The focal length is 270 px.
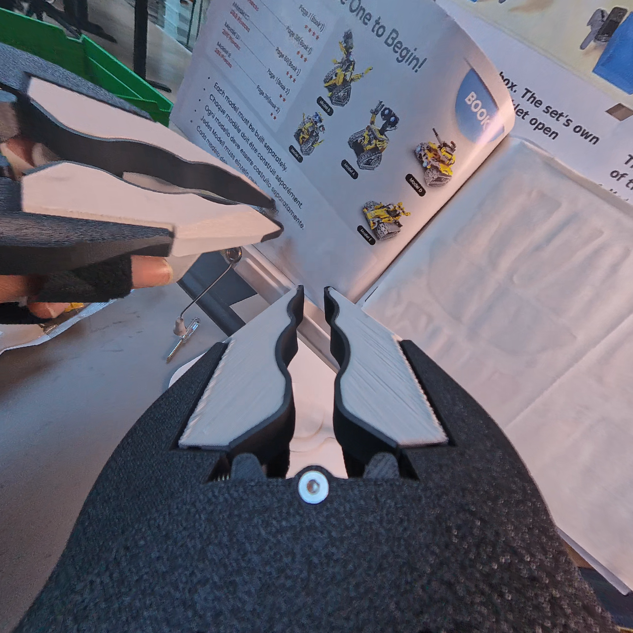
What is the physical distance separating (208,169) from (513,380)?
18.2 cm

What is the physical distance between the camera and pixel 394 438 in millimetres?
64

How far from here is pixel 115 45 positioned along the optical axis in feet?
8.732

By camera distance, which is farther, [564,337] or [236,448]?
[564,337]

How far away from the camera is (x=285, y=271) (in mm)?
159

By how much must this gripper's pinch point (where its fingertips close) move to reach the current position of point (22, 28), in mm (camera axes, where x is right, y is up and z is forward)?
(-436, 413, 242)

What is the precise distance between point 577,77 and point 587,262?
84 millimetres

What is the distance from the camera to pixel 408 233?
0.452 ft

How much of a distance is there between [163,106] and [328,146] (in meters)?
0.476

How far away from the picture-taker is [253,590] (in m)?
0.040

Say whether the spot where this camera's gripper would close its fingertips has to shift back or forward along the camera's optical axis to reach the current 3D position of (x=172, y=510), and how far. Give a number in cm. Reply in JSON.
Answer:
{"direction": "back", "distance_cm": 10.4}

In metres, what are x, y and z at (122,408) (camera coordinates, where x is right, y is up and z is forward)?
(-0.164, -0.078, 0.224)

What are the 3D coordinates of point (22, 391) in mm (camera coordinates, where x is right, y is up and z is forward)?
(-224, -57, 202)

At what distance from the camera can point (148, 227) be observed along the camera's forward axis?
0.101m

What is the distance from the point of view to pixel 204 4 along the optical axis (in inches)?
155.83

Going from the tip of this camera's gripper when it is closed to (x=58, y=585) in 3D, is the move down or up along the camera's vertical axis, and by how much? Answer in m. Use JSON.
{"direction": "down", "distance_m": 0.058}

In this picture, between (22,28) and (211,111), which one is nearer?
(211,111)

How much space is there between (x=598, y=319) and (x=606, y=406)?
40mm

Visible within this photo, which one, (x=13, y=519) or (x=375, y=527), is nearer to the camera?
(x=375, y=527)

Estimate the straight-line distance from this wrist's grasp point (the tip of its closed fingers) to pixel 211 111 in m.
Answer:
0.137

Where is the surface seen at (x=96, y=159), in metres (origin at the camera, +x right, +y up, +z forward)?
(-0.091, 0.065, 0.110)

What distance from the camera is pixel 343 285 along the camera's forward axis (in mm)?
149

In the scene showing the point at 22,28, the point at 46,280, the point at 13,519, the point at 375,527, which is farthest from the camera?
the point at 22,28

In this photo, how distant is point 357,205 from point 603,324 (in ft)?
0.413

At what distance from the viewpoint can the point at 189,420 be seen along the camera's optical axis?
2.70 inches

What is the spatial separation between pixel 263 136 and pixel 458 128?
105mm

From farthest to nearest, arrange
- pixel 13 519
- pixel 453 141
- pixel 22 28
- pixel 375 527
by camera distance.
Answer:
pixel 22 28
pixel 13 519
pixel 453 141
pixel 375 527
